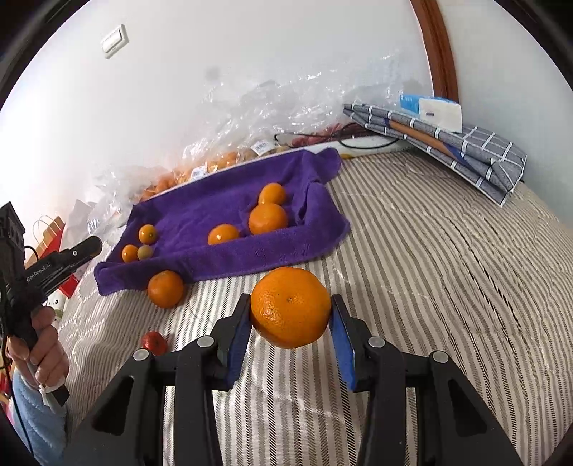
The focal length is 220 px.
<question>How far does the large dimpled orange mandarin at <291, 307> lie from the point of view of this shot? I need it in cm. Digits only.</question>
<answer>10.0</answer>
<question>Please tell me the depth of the small red fruit at <154, 342> as seen from the camera. I need it in cm. Digits only.</question>
<answer>15.7</answer>
<question>Camera distance of the spot at <187, 312>? I need it in cm. Digits only.</question>
<answer>19.6</answer>
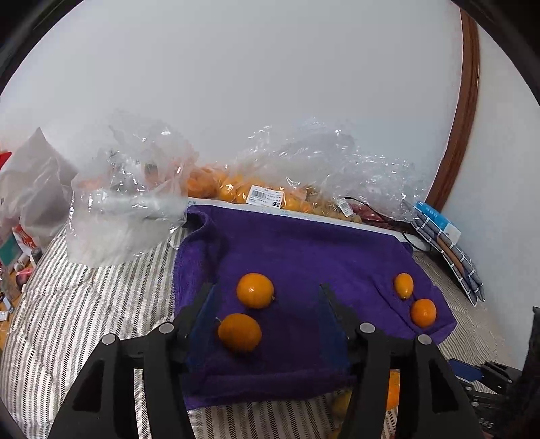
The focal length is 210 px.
<question>How far does the purple towel at <304, 247> lie from the point of view of this shot? I need it in cm. Digits only.</question>
<answer>28.9</answer>
<question>Please tell me the depth of the spot at <256, 336> as seen from the camera. I need it in cm. Digits only.</question>
<answer>14.5</answer>
<question>Camera distance of the spot at <200, 154>? I need it in cm. Digits only.</question>
<answer>36.7</answer>
